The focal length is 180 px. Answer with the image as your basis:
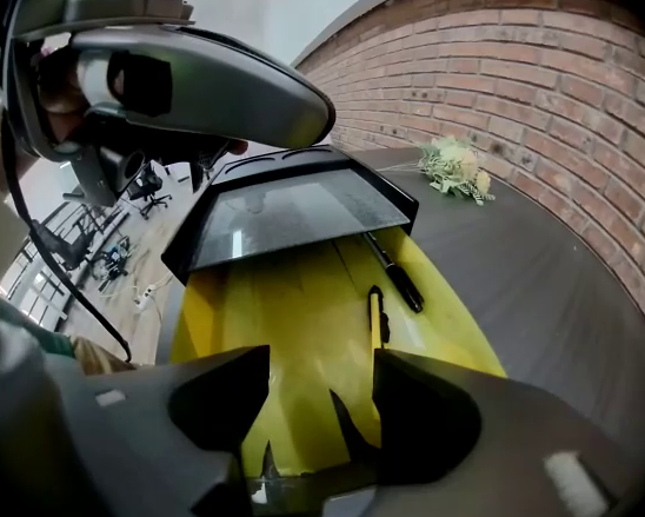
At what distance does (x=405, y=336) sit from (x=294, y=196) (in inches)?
6.75

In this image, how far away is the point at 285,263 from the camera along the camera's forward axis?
0.195 m

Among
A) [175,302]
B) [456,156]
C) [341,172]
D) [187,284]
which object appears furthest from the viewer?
[456,156]

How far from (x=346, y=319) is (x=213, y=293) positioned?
13.2 centimetres

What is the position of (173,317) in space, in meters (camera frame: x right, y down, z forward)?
(-0.166, 0.064, 0.159)

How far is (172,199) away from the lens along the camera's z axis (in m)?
2.578

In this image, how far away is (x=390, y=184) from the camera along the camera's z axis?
0.506 ft

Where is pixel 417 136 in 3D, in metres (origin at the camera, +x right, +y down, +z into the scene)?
(0.398, -0.520, 0.620)

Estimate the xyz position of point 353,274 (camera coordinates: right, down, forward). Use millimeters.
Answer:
(31, 16, 176)

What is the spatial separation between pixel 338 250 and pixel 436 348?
0.136m

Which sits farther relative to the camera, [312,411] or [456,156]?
[456,156]

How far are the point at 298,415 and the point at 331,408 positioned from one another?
0.078ft

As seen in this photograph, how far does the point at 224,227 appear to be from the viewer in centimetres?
15.6

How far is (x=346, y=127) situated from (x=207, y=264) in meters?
1.395

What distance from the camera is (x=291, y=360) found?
126mm

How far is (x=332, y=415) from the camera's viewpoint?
0.097 meters

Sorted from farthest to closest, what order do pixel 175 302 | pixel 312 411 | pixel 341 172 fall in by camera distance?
pixel 341 172, pixel 175 302, pixel 312 411

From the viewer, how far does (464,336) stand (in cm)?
9.6

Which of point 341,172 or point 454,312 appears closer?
point 454,312

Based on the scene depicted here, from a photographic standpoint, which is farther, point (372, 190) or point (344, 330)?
point (372, 190)

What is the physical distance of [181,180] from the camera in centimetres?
304.9

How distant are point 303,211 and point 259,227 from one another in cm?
4.2

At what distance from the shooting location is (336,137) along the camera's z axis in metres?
1.324
